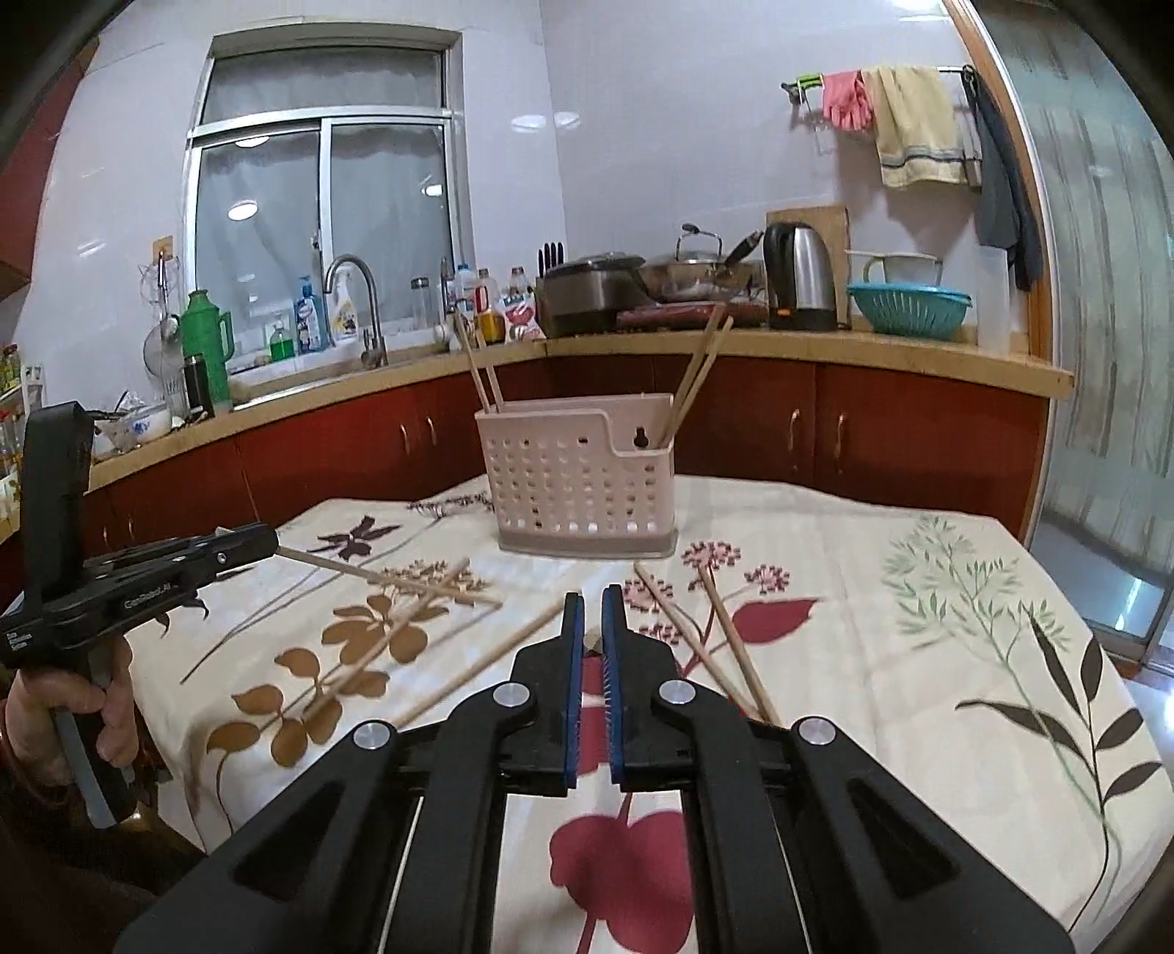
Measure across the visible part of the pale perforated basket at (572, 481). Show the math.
True size ~ 18.0 cm
Edges: (489, 481), (673, 474)
Size in pixels = sqrt((673 - 489)**2 + (481 - 474)**2) = 184 px
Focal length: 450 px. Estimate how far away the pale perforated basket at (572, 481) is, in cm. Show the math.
Depth = focal length * true size / size in pixels = 450 * 18.0 / 184 = 44.0 cm
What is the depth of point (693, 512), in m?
0.513
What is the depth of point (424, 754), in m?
0.063
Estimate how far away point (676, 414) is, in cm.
39.4
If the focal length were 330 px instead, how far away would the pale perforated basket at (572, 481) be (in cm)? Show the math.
Depth = focal length * true size / size in pixels = 330 * 18.0 / 184 = 32.3 cm
